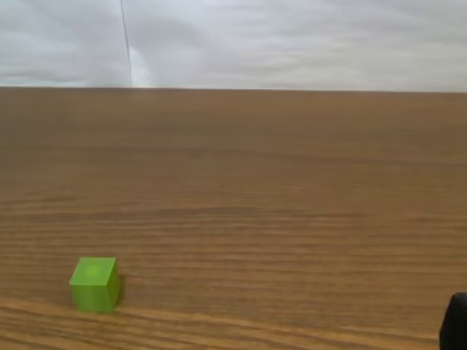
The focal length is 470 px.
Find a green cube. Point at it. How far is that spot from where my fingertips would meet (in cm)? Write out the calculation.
Where the fingertips would meet: pixel (210, 317), depth: about 9.9 cm
Green cube: pixel (97, 281), depth: about 32.2 cm
Ahead = object depth - fingertip depth = 32.2 - 9.9 = 22.3 cm
Right of the fingertips: about -7.6 cm
Down from the fingertips: about 4.4 cm
Distance = sqrt(ahead^2 + right^2 + down^2) = sqrt(22.3^2 + (-7.6)^2 + 4.4^2) = 24.0 cm
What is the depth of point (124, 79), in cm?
67.1
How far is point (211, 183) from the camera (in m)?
0.461
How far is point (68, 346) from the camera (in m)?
0.304
